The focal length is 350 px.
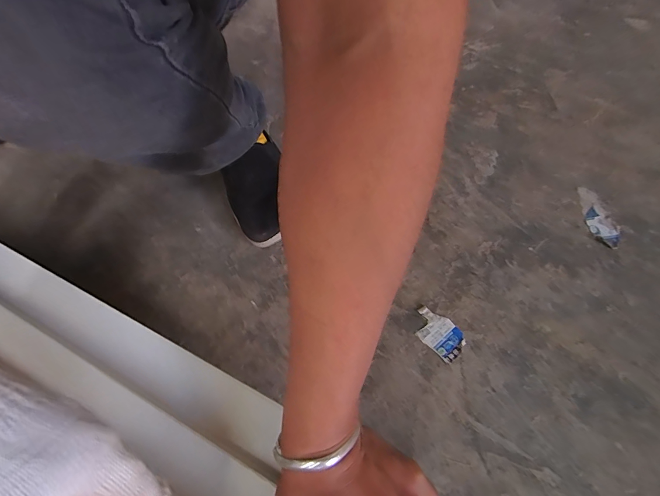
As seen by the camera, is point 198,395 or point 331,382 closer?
point 331,382

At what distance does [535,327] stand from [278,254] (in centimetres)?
35.1

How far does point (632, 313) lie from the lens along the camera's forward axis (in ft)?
1.483

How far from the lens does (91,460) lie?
16.2 cm

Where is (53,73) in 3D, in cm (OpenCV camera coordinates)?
(-11.8, -7.5, 14.9)

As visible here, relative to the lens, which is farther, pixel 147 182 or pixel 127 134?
pixel 147 182

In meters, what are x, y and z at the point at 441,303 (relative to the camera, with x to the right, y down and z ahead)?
(0.147, 0.073, 0.458)

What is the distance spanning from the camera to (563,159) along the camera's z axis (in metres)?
0.559

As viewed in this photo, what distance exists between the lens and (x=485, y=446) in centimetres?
38.7

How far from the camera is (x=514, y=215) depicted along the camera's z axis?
511 millimetres

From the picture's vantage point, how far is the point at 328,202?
168 mm

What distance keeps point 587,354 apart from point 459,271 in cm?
17.8

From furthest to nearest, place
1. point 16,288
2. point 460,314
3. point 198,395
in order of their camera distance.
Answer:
point 460,314 → point 16,288 → point 198,395

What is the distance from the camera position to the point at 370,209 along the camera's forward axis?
0.164m

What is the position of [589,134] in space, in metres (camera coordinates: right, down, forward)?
(0.440, -0.192, 0.592)

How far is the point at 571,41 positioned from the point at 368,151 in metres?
0.780

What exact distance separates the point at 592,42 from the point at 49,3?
34.48 inches

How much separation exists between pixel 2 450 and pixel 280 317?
32.3 cm

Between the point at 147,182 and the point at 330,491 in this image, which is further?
the point at 147,182

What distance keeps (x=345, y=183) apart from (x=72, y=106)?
133mm

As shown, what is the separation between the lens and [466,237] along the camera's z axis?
49.5 centimetres

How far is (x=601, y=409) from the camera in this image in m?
0.401

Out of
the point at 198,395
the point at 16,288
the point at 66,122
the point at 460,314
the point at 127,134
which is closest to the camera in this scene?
the point at 66,122
